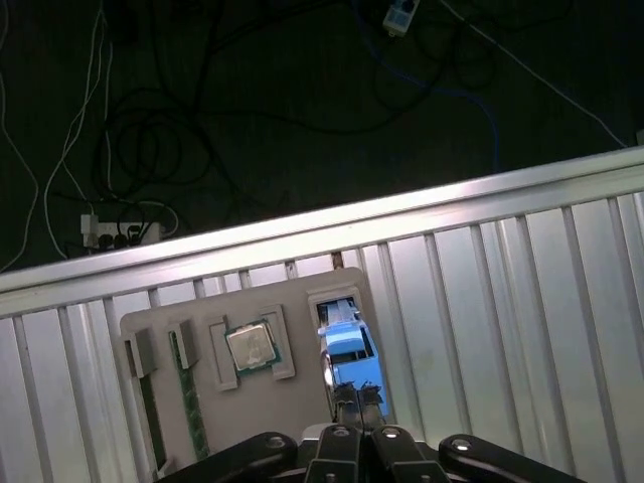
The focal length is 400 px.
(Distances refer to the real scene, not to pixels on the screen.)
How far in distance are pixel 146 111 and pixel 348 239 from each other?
1052 mm

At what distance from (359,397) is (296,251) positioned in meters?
0.19

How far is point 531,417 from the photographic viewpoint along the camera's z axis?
0.33 metres

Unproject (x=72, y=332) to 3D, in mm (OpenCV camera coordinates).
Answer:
(-211, 73, 335)

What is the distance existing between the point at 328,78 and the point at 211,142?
0.38m

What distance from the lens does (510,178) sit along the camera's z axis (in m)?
0.33

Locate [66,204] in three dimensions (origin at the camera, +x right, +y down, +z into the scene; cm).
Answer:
(-75.6, -12.3, 117.0)

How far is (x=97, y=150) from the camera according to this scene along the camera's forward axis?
45.81 inches

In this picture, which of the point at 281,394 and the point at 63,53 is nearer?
the point at 281,394

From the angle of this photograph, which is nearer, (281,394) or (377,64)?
(281,394)

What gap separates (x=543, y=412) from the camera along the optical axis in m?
0.33

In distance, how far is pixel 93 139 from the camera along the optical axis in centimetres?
116.3

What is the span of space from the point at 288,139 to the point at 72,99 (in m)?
0.65

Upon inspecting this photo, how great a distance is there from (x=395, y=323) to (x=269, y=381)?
116 mm

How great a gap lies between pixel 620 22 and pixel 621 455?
4.291 ft

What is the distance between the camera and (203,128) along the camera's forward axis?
1.15m

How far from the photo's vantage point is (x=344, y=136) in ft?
3.76

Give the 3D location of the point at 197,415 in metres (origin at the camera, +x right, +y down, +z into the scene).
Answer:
(-0.100, 0.137, 0.320)

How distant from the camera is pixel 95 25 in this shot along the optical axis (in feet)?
3.79

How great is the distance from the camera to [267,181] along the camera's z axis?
1.15 m

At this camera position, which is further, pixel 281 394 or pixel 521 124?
pixel 521 124
